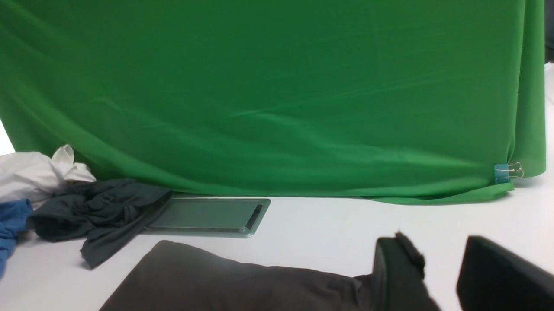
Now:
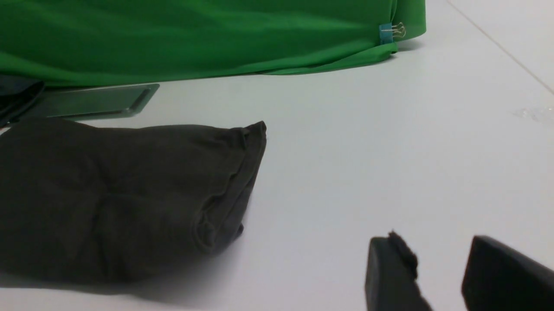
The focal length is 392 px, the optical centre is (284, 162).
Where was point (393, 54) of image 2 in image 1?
[509, 192]
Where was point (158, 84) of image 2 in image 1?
[269, 199]
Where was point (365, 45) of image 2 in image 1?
[479, 182]
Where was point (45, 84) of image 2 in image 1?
[173, 191]
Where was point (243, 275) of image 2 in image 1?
out of view
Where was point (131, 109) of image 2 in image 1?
[247, 229]
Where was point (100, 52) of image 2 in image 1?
[222, 168]
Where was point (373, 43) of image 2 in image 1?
[487, 181]
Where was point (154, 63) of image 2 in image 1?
[268, 181]
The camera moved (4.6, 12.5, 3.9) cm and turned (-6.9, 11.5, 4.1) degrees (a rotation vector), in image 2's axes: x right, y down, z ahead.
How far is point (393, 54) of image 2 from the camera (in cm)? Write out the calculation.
In image 1: (509, 192)
Lens distortion: small
Corrected for the turn = (509, 192) rotated by (6.9, -11.5, -4.1) degrees = (414, 132)
Disparity in y = 132 - 54 = 78 px
Pixels from centre = 132 - 162 = -30 px
Depth = (focal length * move down - pixels from centre * move ahead) / disparity = (392 * 12.5 - (-30) * 3.9) / 78 = (4900 - (-117)) / 78 = 5017 / 78 = 64.3 cm
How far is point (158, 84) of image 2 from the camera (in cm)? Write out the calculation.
In image 1: (269, 199)
Lens distortion: small
Corrected for the turn = (269, 199) rotated by (6.9, -11.5, -4.1) degrees = (190, 156)
Disparity in y = 156 - 84 = 72 px
Pixels from centre = 156 - 162 = -6 px
Depth = (focal length * move down - pixels from centre * move ahead) / disparity = (392 * 12.5 - (-6) * 3.9) / 72 = (4900 - (-23.4)) / 72 = 4923.4 / 72 = 68.4 cm
